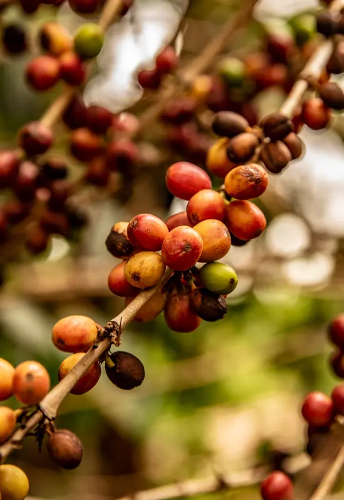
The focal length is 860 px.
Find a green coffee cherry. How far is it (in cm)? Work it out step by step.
Pixel: (218, 277)
Edges: (201, 269), (236, 285)
Apparent size = √((236 − 201)² + (285 − 269)²) = 38 px
True size ≈ 1.3 cm
Depth = focal length × true size ÷ apparent size = 860 × 1.3 ÷ 38 = 29.4 cm
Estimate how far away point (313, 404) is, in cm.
35.1
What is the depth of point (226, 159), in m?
0.326
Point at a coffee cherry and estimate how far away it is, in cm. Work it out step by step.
Pixel: (74, 334)
Edges: (51, 338), (97, 329)
Apparent size = √((97 − 51)² + (338 − 329)²) = 47 px
True size ≈ 1.5 cm
Depth = focal length × true size ÷ apparent size = 860 × 1.5 ÷ 47 = 27.4 cm
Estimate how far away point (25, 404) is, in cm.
27.6
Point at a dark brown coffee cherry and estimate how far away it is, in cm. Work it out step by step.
Pixel: (125, 370)
Edges: (110, 354), (139, 385)
Apparent size = √((139 − 110)² + (385 − 354)²) = 42 px
True size ≈ 1.3 cm
Depth = focal length × true size ÷ apparent size = 860 × 1.3 ÷ 42 = 26.6 cm
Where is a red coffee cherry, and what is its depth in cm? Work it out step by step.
Pixel: (186, 180)
Edges: (165, 177), (211, 182)
Apparent size = √((211 − 165)² + (182 − 177)²) = 46 px
True size ≈ 1.7 cm
Depth = focal length × true size ÷ apparent size = 860 × 1.7 ÷ 46 = 31.8 cm
